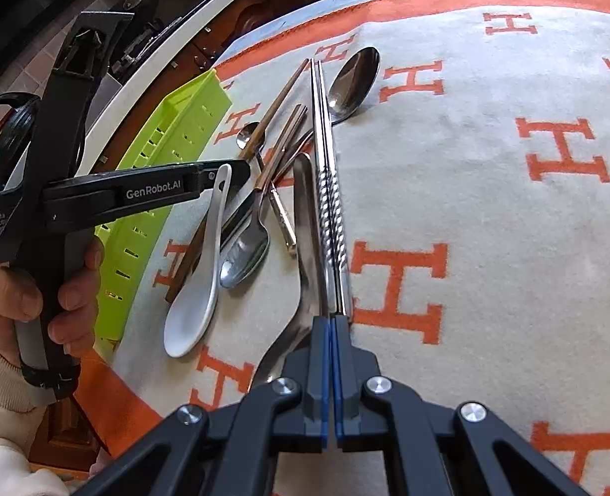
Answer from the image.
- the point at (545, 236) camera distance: 98 millimetres.
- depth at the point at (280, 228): 175 millimetres.
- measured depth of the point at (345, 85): 189 millimetres.
